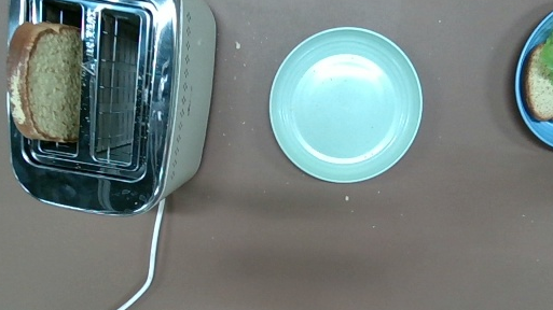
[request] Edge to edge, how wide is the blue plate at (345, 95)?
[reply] roughly 199mm
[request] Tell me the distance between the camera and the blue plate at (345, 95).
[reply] roughly 558mm
